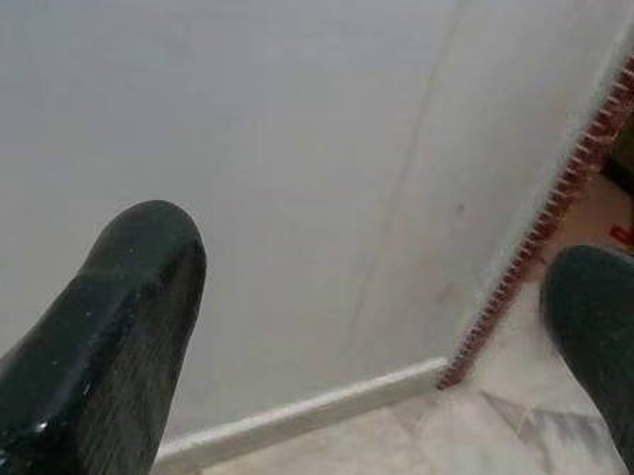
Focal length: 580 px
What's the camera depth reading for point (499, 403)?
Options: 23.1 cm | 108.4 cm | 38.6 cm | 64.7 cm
108.4 cm
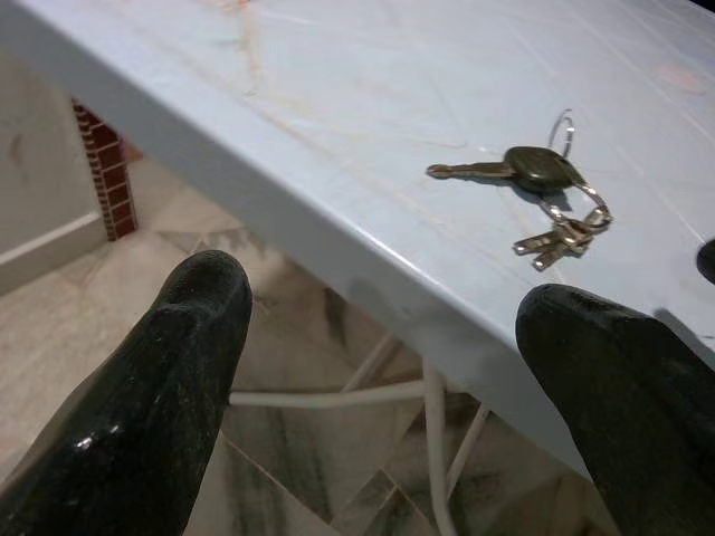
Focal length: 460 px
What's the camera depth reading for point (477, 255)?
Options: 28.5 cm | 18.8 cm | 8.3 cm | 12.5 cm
18.8 cm
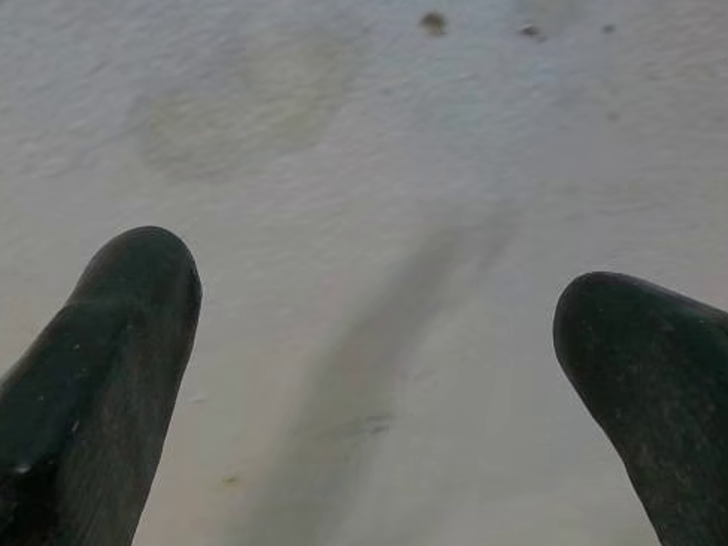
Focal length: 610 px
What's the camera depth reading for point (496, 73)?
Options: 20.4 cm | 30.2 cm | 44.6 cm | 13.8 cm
20.4 cm
